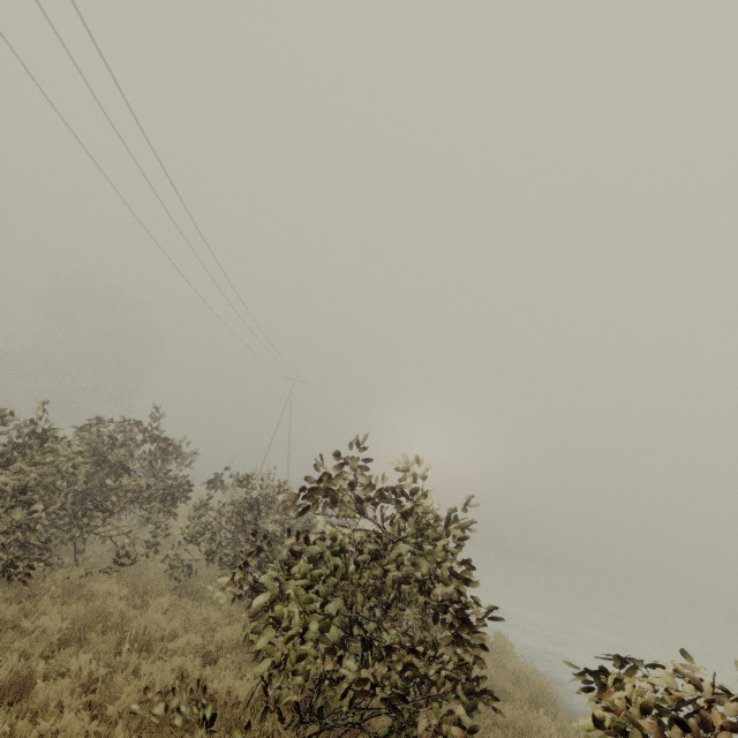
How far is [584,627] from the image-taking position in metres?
19.1

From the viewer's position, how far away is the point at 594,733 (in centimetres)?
650

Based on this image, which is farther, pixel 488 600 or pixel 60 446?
pixel 488 600

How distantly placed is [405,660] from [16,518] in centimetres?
643

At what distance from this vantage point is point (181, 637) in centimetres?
633

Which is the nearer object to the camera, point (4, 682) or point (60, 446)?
point (4, 682)

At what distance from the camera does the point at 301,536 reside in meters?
4.65

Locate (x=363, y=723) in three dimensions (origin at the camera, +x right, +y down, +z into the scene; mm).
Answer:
(-68, 4640, 4828)

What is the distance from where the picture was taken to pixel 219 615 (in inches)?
281

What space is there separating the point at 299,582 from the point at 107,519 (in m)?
6.20

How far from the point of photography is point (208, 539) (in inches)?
352

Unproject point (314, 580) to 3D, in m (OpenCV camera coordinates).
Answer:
(-0.54, 2.08, 3.62)

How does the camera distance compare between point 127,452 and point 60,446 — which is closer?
point 60,446

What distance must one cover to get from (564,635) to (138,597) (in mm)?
16986

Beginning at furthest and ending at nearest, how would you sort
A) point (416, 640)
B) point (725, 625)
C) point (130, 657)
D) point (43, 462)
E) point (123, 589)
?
point (725, 625)
point (123, 589)
point (43, 462)
point (130, 657)
point (416, 640)

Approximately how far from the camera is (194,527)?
853cm

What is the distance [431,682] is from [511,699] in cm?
356

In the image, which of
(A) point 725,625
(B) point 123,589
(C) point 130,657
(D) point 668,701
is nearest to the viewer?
(D) point 668,701
